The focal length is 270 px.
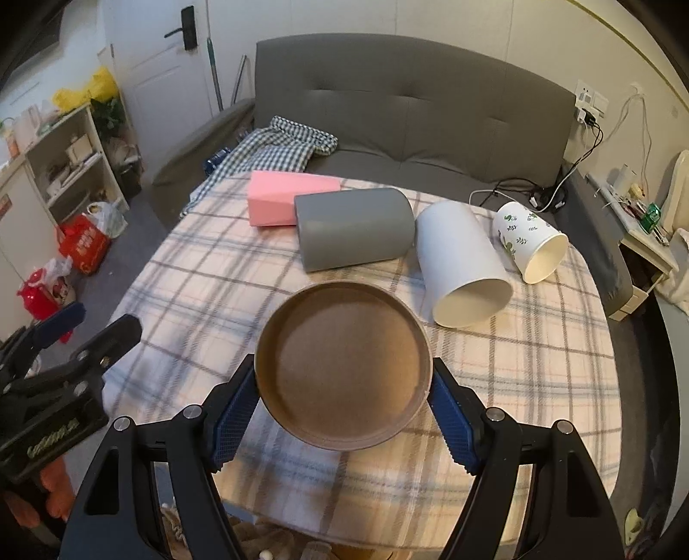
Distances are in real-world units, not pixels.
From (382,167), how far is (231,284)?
689mm

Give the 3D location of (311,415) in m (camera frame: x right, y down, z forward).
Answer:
(-0.013, 0.050, 0.096)

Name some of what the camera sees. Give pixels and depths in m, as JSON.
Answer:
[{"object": "leaf-print paper cup", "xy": [530, 241], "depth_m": 0.222}, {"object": "grey sofa", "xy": [409, 112], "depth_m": 0.701}, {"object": "brown paper cup", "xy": [345, 371], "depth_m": 0.103}]

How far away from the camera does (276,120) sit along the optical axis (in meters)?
0.803

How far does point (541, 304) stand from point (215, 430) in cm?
30.9

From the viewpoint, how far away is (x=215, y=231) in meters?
0.290

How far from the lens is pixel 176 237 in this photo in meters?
0.286

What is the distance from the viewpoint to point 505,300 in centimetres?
19.2

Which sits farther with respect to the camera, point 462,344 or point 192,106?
point 192,106

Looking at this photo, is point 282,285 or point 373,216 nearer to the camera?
point 373,216

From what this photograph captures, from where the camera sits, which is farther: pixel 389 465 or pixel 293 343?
pixel 389 465

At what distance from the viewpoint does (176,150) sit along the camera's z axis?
0.629 metres

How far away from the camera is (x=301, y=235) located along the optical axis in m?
0.204

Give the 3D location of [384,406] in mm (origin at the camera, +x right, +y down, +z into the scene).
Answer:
(16, 46, 96)

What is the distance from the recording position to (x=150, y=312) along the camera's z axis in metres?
0.219

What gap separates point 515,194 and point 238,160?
906 millimetres

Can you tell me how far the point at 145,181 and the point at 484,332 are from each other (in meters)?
0.865

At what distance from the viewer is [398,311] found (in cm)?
11.2
